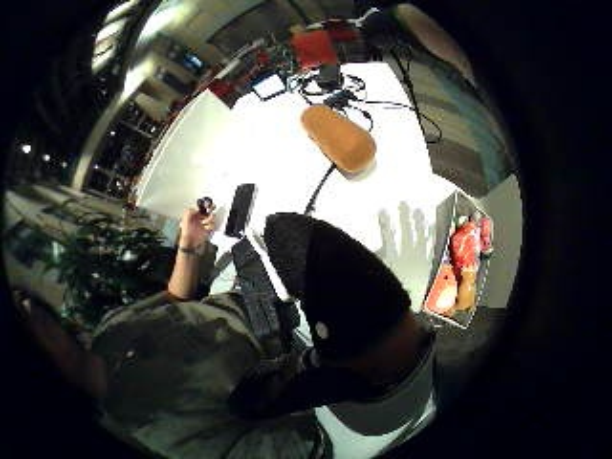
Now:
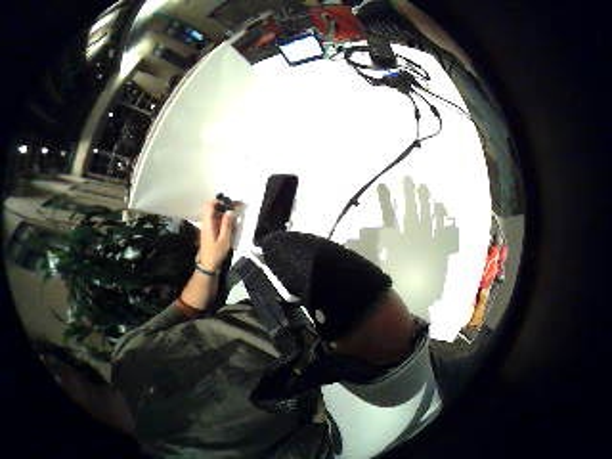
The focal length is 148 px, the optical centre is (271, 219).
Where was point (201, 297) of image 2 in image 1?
[185, 287]
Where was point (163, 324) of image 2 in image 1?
[149, 304]
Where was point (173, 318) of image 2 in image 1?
[158, 301]
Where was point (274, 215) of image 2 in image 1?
[240, 216]
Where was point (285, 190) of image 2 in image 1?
[248, 196]
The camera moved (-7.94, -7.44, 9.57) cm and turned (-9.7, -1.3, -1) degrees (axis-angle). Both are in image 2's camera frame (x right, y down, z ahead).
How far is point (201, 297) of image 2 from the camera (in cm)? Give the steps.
Same point in image 1: (185, 287)
Lens distortion: too large to triangulate
Depth by eye ~ 34.5 cm
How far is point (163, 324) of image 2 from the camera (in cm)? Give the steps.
Same point in image 1: (149, 304)
Lens distortion: too large to triangulate
Depth by eye ~ 26.6 cm
